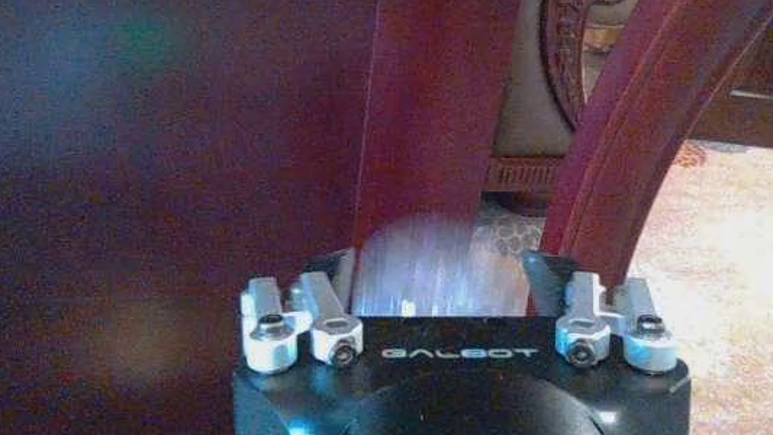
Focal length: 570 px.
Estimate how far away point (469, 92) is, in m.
0.738
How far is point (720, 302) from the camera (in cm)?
106.9
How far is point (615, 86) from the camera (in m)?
0.365
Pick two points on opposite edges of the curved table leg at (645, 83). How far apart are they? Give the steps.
True size: about 7.1 cm
Edges: (607, 60), (698, 115)
Size in pixels = sqrt((698 - 607)^2 + (115 - 60)^2) = 106 px
